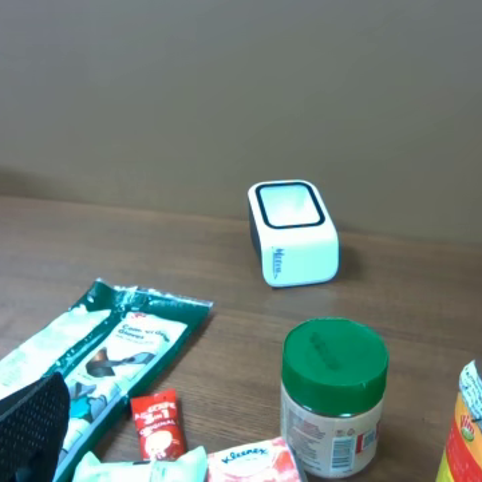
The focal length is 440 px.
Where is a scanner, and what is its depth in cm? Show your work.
Location: (292, 234)
Edges: (253, 237), (335, 227)
Apparent size = √((335 - 253)² + (237 - 227)²) = 83 px
Real size ≈ 9.5 cm
Distance = focal length × real size / apparent size = 440 × 9.5 / 83 = 50.4 cm
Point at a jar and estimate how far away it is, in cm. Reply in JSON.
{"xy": [332, 394], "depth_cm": 24.6}
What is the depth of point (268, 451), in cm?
26.5
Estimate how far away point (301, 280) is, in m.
0.502
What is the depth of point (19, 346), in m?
0.399
